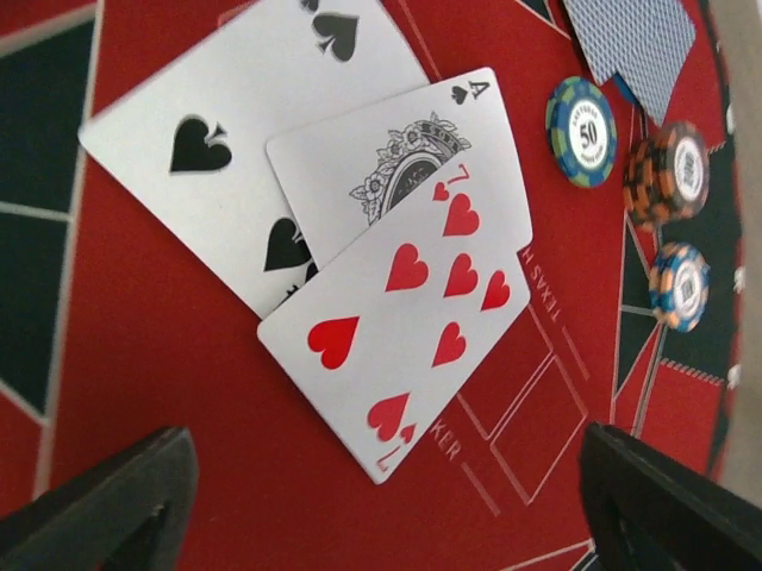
- If the arm slides the card at 387,332 to the right in the image, does that move it away from or toward the chip at 584,130?
= toward
- Sliding the camera sideways to get the chip at 584,130 out of the shot quickest, which way should it move, left or right?
= left
- Once the picture is rotated 180 degrees, which would have the larger top-origin y pixel value, the card at 387,332 or the chip at 584,130?
= the chip
- Suppose the picture is drawn on a screen starting at its bottom row. Which shows up first, the card at 387,332 or the chip at 584,130?
= the card
